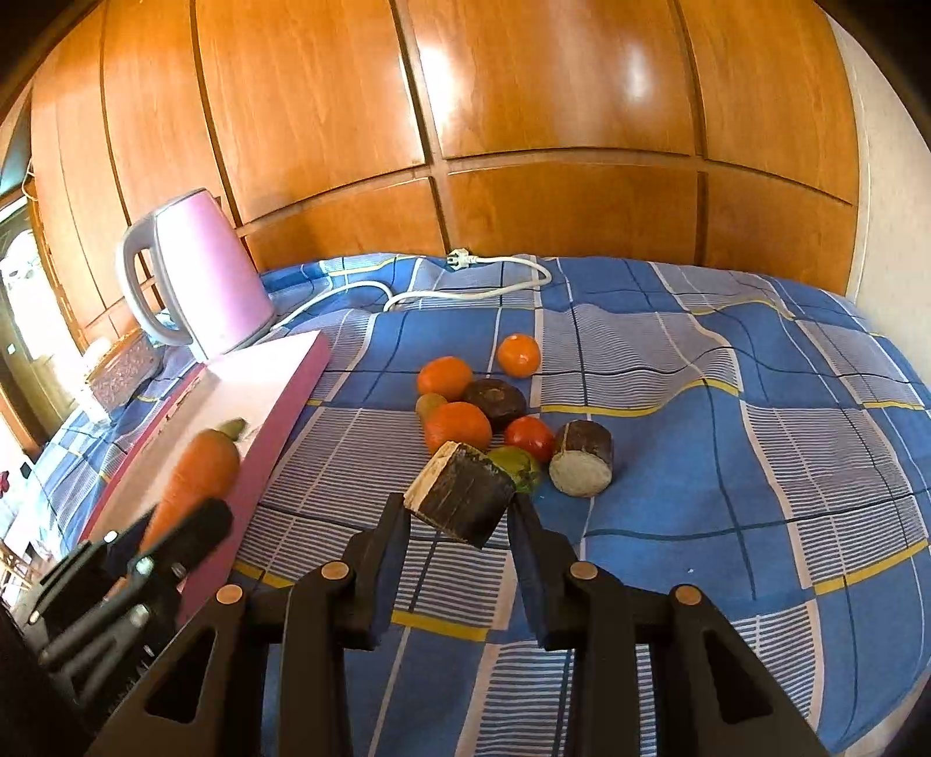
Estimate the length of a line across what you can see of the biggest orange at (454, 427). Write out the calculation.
Real size ≈ 4.0 cm
Opposite edges: (423, 430), (490, 424)
Size in the image = √((490 − 423)² + (430 − 424)²) = 67 px
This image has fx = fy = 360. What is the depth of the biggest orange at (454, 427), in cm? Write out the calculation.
Distance from the camera = focal length × real size / size in the image = 360 × 4.0 / 67 = 21.5 cm
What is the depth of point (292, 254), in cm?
55.2
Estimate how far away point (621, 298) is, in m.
0.36
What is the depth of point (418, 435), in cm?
25.1
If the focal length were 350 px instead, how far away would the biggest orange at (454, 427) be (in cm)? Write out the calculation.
Distance from the camera = focal length × real size / size in the image = 350 × 4.0 / 67 = 20.9 cm
